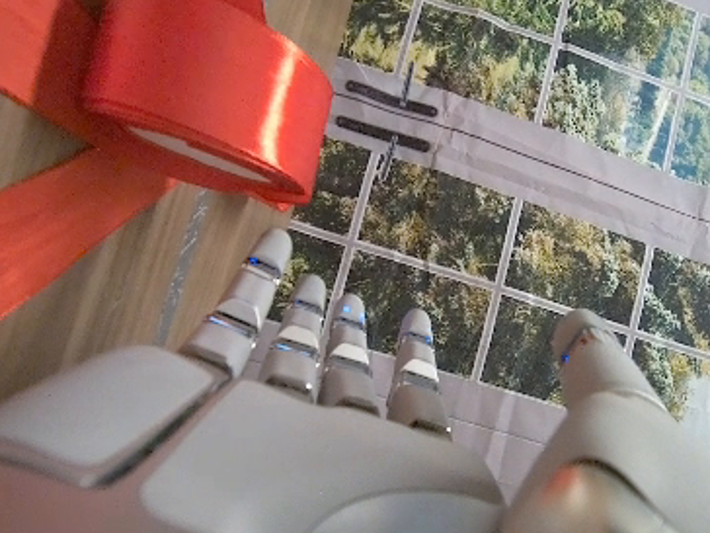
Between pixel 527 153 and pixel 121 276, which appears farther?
pixel 527 153

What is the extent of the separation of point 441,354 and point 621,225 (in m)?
0.299

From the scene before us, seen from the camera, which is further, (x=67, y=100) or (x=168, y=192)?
(x=168, y=192)

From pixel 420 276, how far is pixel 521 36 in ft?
1.123

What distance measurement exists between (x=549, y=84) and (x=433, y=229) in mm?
250

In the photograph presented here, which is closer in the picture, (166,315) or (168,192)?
(168,192)

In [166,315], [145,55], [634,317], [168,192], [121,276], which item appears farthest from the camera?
[634,317]

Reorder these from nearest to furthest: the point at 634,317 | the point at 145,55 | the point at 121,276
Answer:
the point at 145,55
the point at 121,276
the point at 634,317

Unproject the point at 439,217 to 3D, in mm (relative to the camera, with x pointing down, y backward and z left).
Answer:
(-58, -562, -114)

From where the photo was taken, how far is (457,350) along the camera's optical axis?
1.766 feet

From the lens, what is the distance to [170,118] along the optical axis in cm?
15.9

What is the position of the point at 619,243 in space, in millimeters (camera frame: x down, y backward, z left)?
(-31, -548, -364)

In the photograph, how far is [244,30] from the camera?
16.3 cm

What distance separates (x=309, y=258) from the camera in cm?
56.7

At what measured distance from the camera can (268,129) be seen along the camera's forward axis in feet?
0.555

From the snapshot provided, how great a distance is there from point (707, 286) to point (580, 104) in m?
0.294

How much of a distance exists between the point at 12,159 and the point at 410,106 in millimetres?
489

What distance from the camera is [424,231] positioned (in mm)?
562

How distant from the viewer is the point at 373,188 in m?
0.575

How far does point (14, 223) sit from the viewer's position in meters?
0.169

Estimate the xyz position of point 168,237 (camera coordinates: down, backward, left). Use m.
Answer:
(-0.014, -0.278, 0.106)

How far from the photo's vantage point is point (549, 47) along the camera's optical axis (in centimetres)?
59.2

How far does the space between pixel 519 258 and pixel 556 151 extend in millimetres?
148
